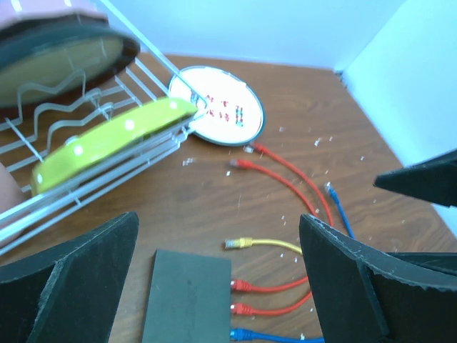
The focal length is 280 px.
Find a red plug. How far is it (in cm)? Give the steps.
Position in the image: (238, 309)
Edge pixels: (230, 309), (253, 309)
Size in the image = 253 - 230 = 23 px
Physical size ≈ 3.0 cm
Depth = focal length * physical size / size in the image = 280 * 3.0 / 23 = 36.5 cm
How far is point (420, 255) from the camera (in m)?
0.186
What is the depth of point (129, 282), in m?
0.331
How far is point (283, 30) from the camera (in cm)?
66.7
